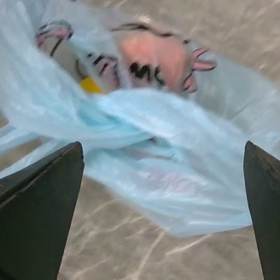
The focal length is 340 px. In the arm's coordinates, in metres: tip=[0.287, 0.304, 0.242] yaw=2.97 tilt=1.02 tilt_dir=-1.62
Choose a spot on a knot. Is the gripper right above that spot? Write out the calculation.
Knot: pixel (101, 114)
Spot straight below the gripper: (193, 152)
Offset right in the image: about -0.066 m
Offset up in the image: about 0.027 m
Image right, in the arm's axes = (cos(yaw), sin(yaw)) = (cos(2.97), sin(2.97)) = (-0.985, 0.171)
Image up, in the arm's axes = (-sin(yaw), cos(yaw)) = (-0.171, -0.985)
Move = offset right * image right + offset up * image up = -0.066 * (-0.985, 0.171) + 0.027 * (-0.171, -0.985) = (0.060, -0.038) m
Goal = tip + move = (0.287, 0.304) + (0.060, -0.038) = (0.347, 0.266) m
Distance to move = sqrt(0.060^2 + (-0.038)^2) = 0.071 m
Lined up (within 0.02 m)? 0.071 >= 0.02, so no
